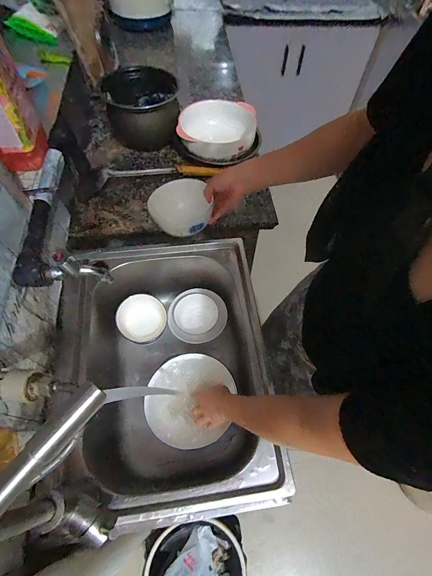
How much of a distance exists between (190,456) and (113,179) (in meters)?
0.677

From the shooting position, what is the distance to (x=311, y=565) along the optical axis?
2.650 ft

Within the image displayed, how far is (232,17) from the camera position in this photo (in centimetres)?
140.7

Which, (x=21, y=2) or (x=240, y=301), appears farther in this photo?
(x=21, y=2)

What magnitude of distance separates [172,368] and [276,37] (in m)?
1.695

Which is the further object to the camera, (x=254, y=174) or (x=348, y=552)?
(x=348, y=552)

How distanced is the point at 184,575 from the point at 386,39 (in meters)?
2.330

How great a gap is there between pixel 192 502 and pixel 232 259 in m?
0.482

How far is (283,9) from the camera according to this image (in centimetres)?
144.2

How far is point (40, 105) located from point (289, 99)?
57.04 inches

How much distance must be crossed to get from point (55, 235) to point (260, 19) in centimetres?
148.2

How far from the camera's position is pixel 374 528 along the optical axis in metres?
0.848

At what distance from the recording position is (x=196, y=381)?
58.8cm

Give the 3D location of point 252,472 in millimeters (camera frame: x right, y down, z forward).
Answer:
(60, 304, 416)

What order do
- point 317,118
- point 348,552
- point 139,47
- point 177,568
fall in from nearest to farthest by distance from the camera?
point 177,568 < point 348,552 < point 139,47 < point 317,118

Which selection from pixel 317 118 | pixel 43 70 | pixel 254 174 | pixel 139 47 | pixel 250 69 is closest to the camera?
pixel 254 174

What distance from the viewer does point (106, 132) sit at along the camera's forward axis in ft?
2.888

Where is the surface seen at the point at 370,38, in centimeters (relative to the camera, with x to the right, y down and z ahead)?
(82.0, -129.5, 158.3)

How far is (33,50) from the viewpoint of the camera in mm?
812

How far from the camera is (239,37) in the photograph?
1.437 metres

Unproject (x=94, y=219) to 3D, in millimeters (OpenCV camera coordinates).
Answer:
(-281, -152, 677)

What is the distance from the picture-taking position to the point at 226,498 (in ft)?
1.279
